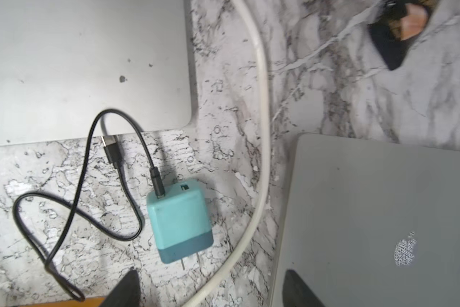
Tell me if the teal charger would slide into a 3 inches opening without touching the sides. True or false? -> True
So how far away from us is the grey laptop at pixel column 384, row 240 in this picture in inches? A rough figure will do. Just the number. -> 10
